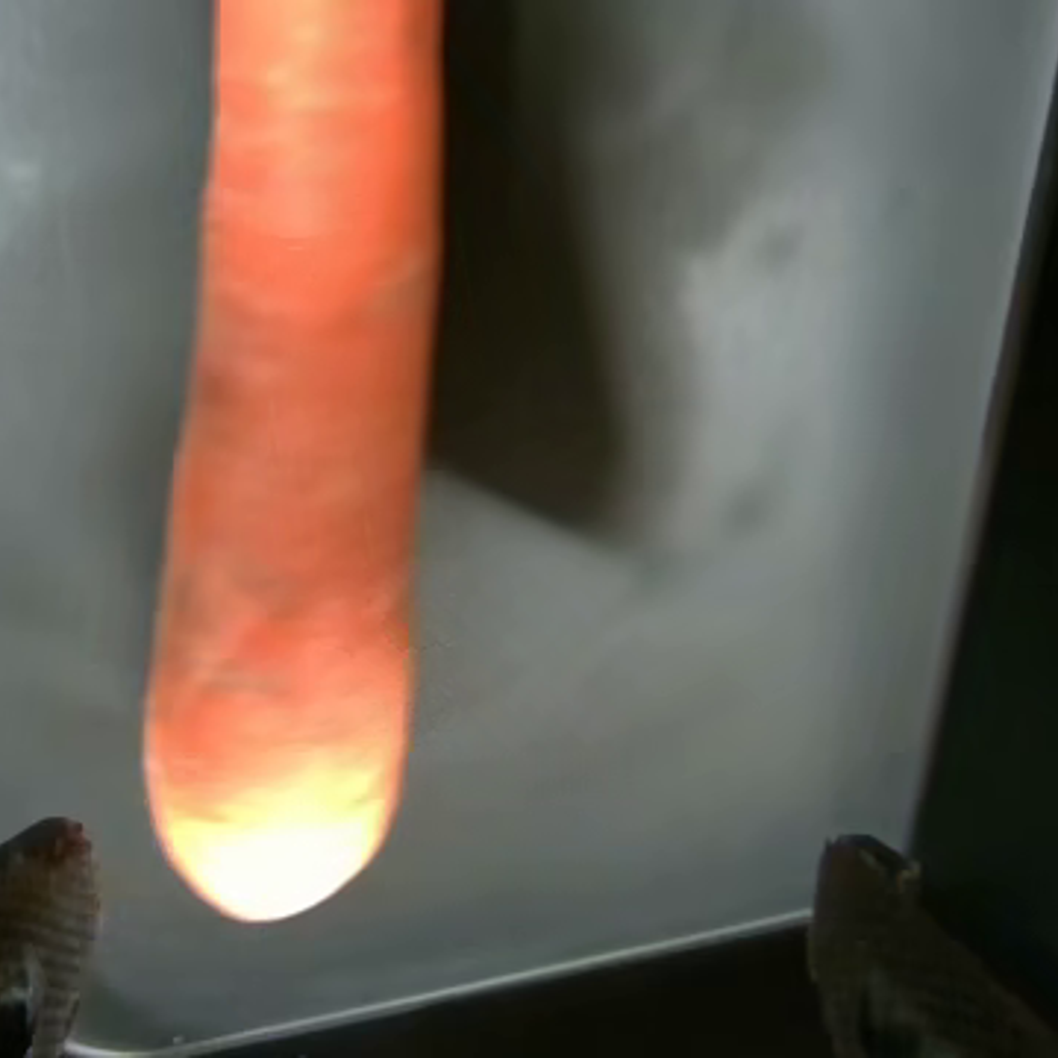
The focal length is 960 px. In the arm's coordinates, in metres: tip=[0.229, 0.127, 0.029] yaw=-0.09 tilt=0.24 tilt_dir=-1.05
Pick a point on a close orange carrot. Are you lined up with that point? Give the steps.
Close orange carrot: at (274, 709)
Spot straight below the gripper: (411, 616)
Gap right in the image ≈ -0.016 m
Gap up in the image ≈ 0.017 m (as if seen from straight overhead; perspective puts the point's pixel below the landing spot)
Image right, in the arm's axes = (cos(yaw), sin(yaw)) = (cos(-0.09), sin(-0.09)) = (0.996, -0.090)
Image up, in the arm's axes = (-sin(yaw), cos(yaw)) = (0.090, 0.996)
Move = gap right * image right + gap up * image up = -0.016 * (0.996, -0.090) + 0.017 * (0.090, 0.996) = (-0.014, 0.018) m
Goal = tip + move = (0.229, 0.127) + (-0.014, 0.018) = (0.215, 0.145) m
Length of the move = sqrt((-0.014)^2 + 0.018^2) = 0.023 m
Lined up (within 0.02 m)? 0.023 >= 0.02, so no
